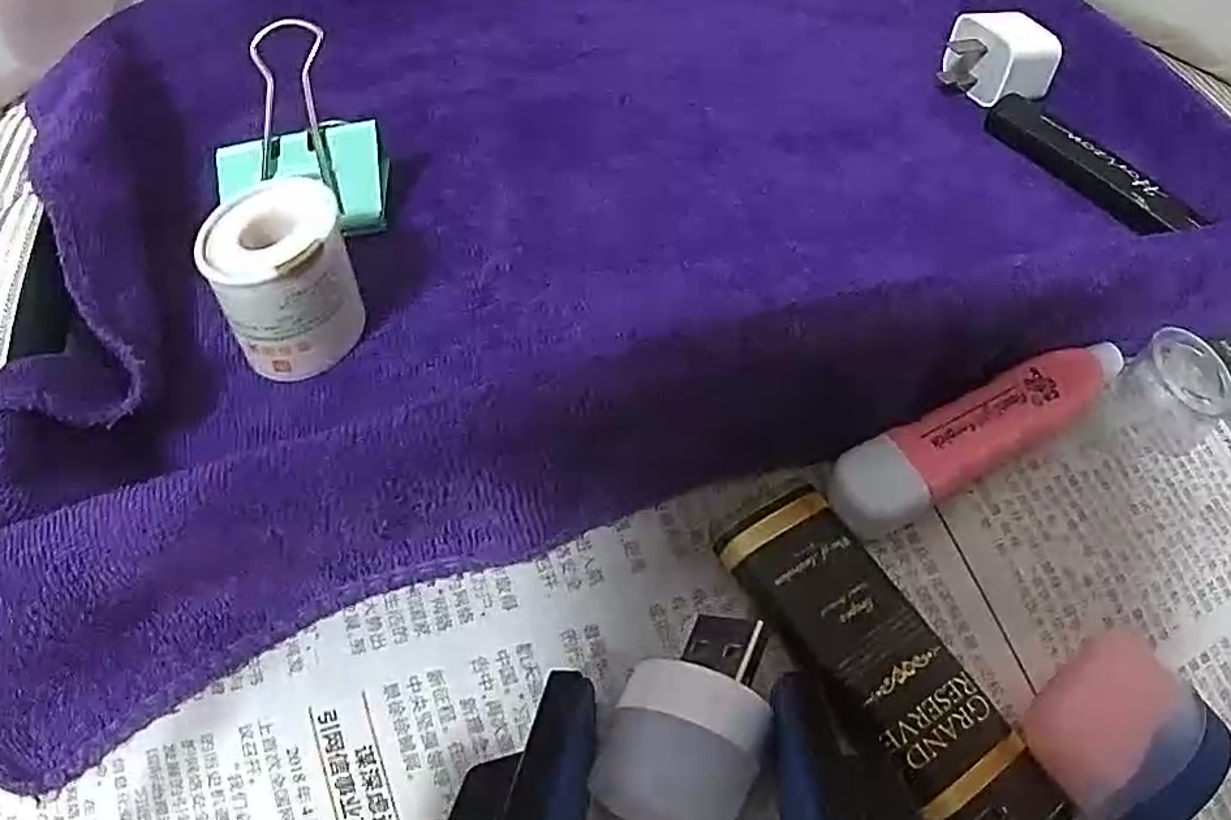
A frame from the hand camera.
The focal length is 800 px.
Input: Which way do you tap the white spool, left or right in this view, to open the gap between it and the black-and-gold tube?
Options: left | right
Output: left
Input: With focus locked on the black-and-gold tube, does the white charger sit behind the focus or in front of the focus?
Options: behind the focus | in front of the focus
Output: behind the focus
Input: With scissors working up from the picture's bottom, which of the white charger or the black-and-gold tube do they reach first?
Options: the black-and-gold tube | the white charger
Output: the black-and-gold tube
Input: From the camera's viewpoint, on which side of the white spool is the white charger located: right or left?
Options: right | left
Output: right
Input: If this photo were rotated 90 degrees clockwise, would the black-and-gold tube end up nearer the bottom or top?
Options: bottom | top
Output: bottom
